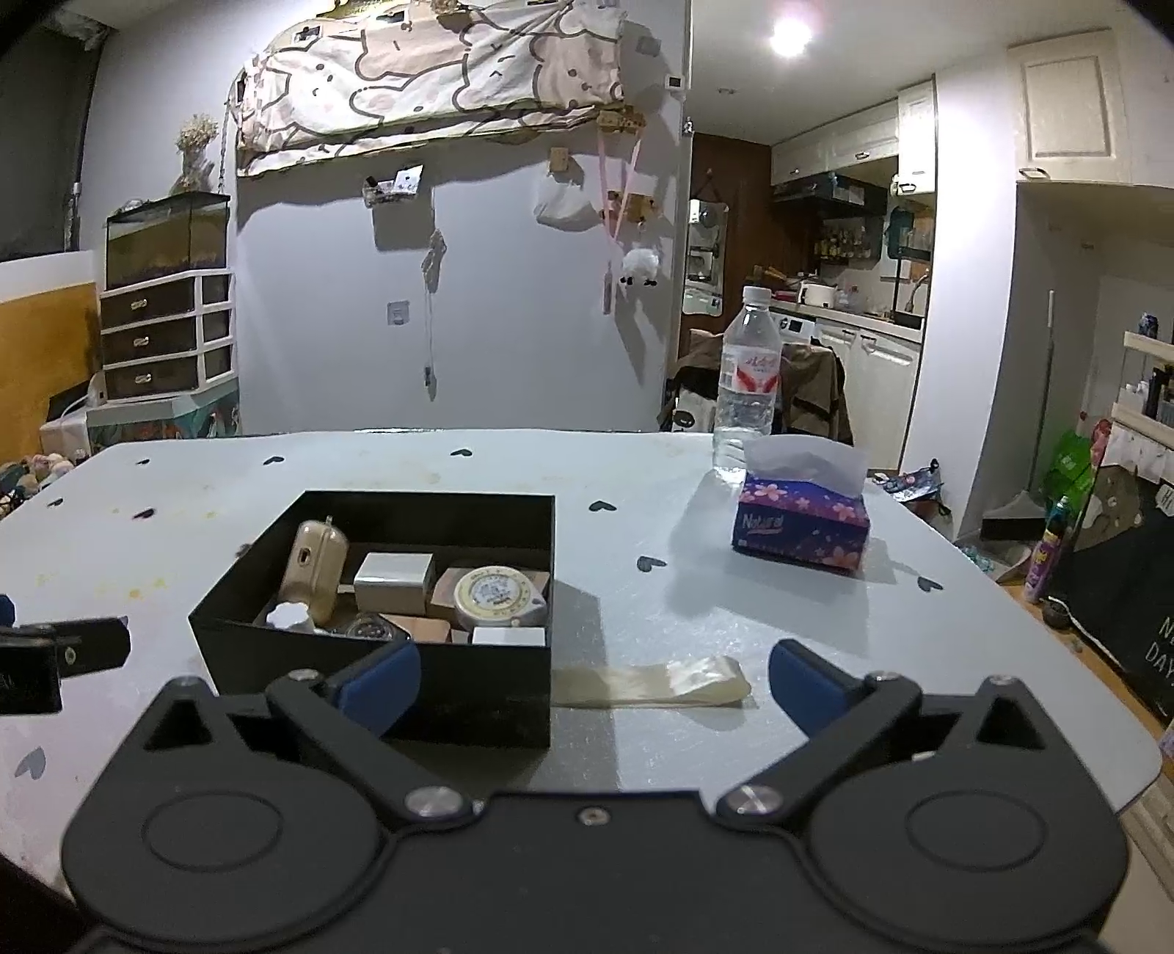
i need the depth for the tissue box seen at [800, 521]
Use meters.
Approx. 0.437 m
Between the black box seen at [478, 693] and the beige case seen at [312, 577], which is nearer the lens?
The black box
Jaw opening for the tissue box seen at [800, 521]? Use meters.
Approx. 0.068 m
